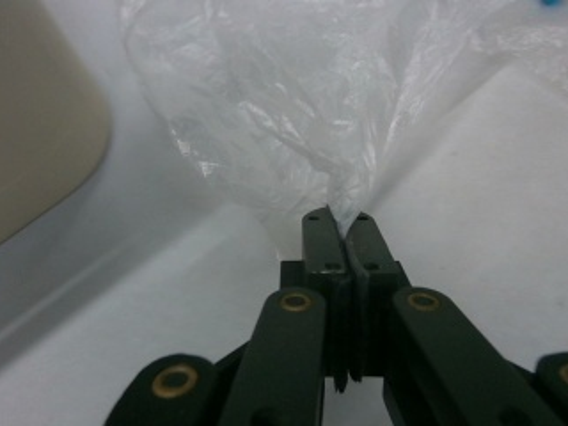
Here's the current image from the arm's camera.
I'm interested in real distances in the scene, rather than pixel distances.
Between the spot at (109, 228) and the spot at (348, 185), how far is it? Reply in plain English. The direct distance between the spot at (348, 185) and the spot at (109, 228) works out to 3.1 in.
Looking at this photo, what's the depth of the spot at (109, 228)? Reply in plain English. Relative to the camera, the spot at (109, 228) sits at a depth of 5.0 in.
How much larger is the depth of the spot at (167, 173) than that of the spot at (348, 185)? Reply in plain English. The front-to-back separation from the spot at (348, 185) back to the spot at (167, 173) is 0.9 in.
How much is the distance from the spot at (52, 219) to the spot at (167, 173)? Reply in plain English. The real-world distance between the spot at (52, 219) and the spot at (167, 173) is approximately 1.6 in.
